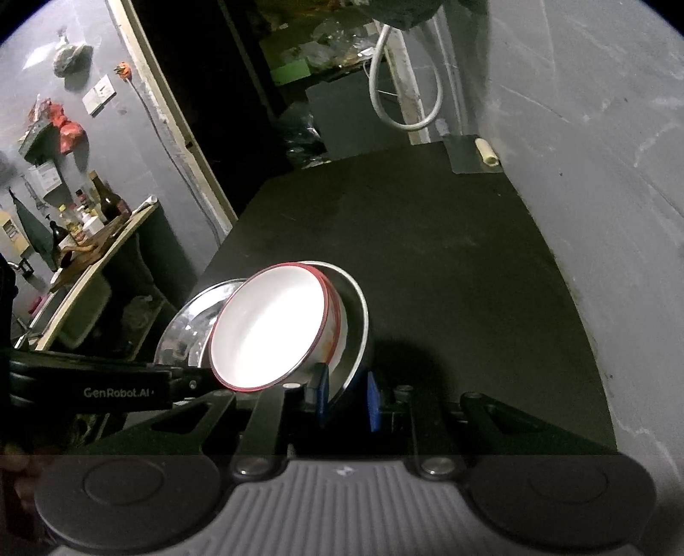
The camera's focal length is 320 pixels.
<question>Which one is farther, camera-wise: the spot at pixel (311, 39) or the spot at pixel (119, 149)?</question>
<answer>The spot at pixel (311, 39)</answer>
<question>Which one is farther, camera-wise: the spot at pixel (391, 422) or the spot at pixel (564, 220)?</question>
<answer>The spot at pixel (564, 220)</answer>
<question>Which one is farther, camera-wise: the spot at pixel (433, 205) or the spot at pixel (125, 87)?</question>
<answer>The spot at pixel (125, 87)</answer>
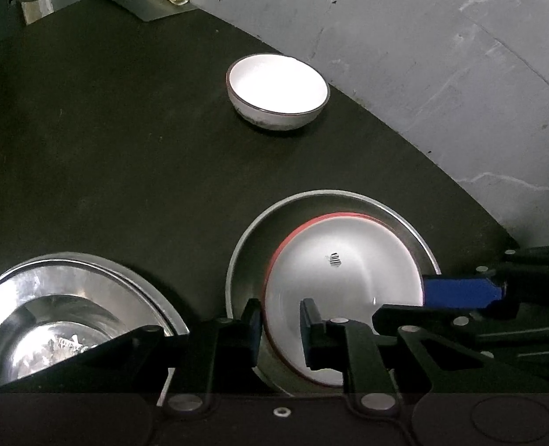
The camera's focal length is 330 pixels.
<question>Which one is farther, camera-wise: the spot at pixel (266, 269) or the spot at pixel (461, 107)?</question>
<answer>The spot at pixel (461, 107)</answer>
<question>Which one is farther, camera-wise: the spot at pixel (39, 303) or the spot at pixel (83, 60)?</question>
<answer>The spot at pixel (83, 60)</answer>
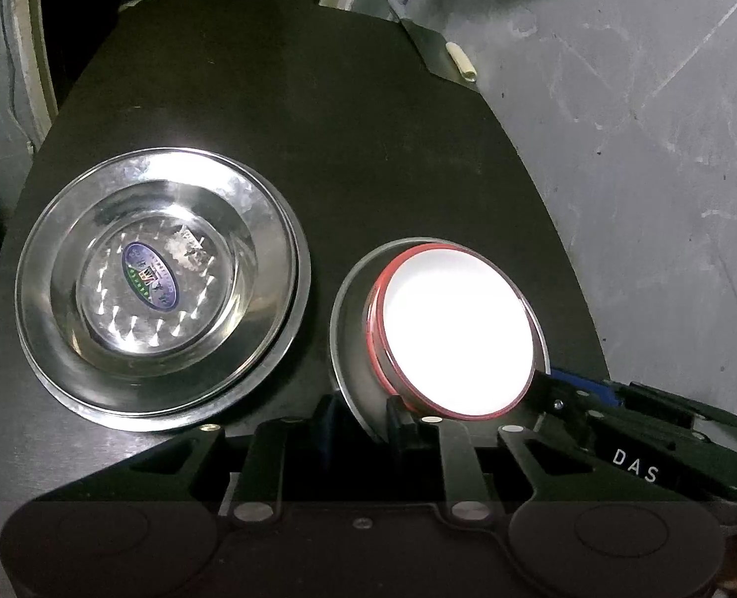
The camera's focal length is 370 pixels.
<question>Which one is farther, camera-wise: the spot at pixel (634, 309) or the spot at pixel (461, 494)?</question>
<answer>The spot at pixel (634, 309)</answer>
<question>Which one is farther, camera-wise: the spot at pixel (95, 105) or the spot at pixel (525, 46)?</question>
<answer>The spot at pixel (525, 46)</answer>
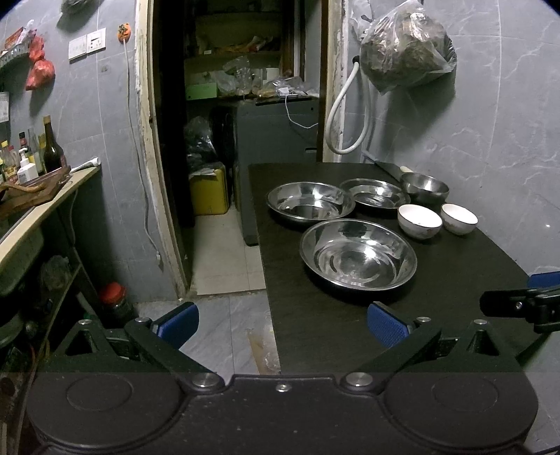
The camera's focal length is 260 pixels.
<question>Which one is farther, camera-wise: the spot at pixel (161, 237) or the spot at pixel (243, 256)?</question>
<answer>The spot at pixel (243, 256)</answer>
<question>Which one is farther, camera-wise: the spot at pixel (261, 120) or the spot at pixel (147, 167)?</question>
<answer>The spot at pixel (261, 120)</answer>
